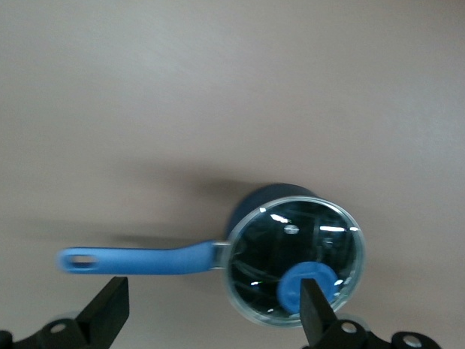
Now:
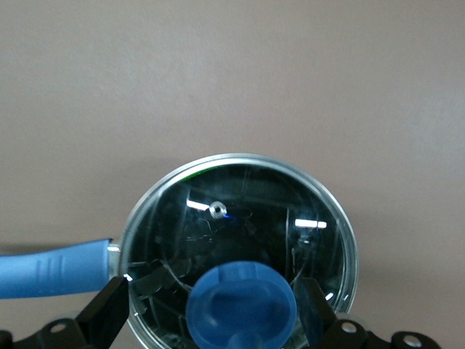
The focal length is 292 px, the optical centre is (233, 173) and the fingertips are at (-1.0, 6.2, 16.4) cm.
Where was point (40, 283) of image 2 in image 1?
[184, 267]
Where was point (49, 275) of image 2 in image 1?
[188, 263]
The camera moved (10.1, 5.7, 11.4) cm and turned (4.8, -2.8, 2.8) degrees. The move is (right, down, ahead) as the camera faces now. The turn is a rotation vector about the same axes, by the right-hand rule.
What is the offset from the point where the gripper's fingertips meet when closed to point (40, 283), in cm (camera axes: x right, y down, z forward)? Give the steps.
In image 1: (184, 267)
Lens distortion: small
Corrected for the turn = (184, 267) rotated by (-4.8, 2.8, -2.8) degrees = (203, 296)
Disparity in x = 203 − 40 = 163 px
Pixels from centre = 203 − 233 = -30 px
Depth = (focal length × move right − pixels from centre × move ahead) / disparity = (292 × 10.1 − (-30) × 11.4) / 163 = (2949.2 − (-342)) / 163 = 3291.2 / 163 = 20.2 cm
Right of the camera ≈ -13.6 cm
Down from the camera ≈ 7.7 cm
From the fingertips = (right, down, depth) − fingertips = (-13.6, 7.7, 20.2) − (-1.0, 6.2, 16.4) = (-12.6, 1.5, 3.8) cm
Is that point where the fingertips would close? no
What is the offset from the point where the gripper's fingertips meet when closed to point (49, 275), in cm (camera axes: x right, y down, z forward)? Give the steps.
In image 1: (188, 263)
Lens distortion: small
Corrected for the turn = (188, 263) rotated by (-4.8, 2.8, -2.8) degrees = (207, 292)
Disparity in x = 207 − 49 = 158 px
Pixels from centre = 207 − 233 = -26 px
Depth = (focal length × move right − pixels from centre × move ahead) / disparity = (292 × 10.1 − (-26) × 11.4) / 158 = (2949.2 − (-296.4)) / 158 = 3245.6 / 158 = 20.5 cm
Right of the camera ≈ -13.1 cm
Down from the camera ≈ 7.3 cm
From the fingertips = (right, down, depth) − fingertips = (-13.1, 7.3, 20.5) − (-1.0, 6.2, 16.4) = (-12.1, 1.1, 4.1) cm
Is that point where the fingertips would close? no
